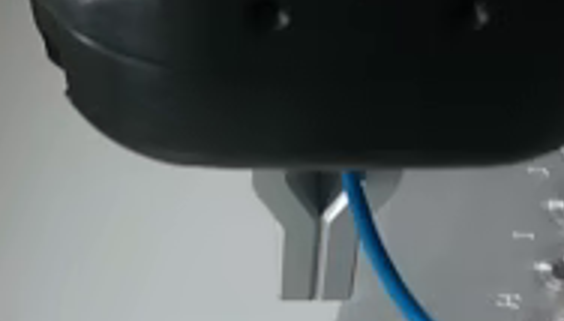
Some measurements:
closer to viewer the point at x=124, y=295 vs the point at x=370, y=283:
the point at x=370, y=283
the point at x=178, y=178 depth value:
1.28 m
farther of the point at x=397, y=199 and the point at x=85, y=190:
the point at x=85, y=190
direct distance the point at x=178, y=178–the point at x=76, y=187:
0.18 m
camera range to the point at x=76, y=187:
1.36 m
depth of the point at x=73, y=271:
1.28 m
